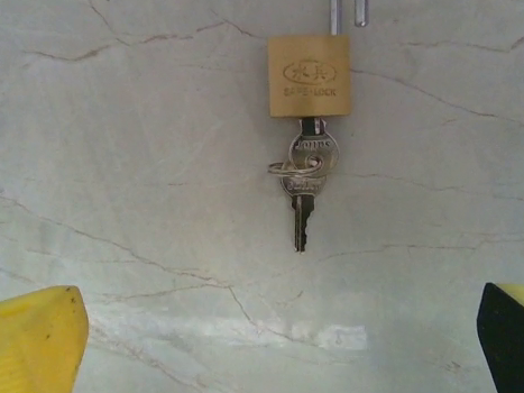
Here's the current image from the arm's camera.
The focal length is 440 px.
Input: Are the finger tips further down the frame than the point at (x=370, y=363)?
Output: No.
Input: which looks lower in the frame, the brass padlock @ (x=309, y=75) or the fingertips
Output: The fingertips are lower in the frame.
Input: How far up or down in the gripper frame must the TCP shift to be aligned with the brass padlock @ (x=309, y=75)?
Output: The up/down move of the end effector in its own frame that lines it up with the brass padlock @ (x=309, y=75) is 32 mm up.
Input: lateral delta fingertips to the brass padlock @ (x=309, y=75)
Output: For the fingers to line up with the brass padlock @ (x=309, y=75), the hand should shift 8 mm right.
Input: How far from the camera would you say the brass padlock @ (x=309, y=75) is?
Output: The camera's distance to the brass padlock @ (x=309, y=75) comes out to 131 mm.
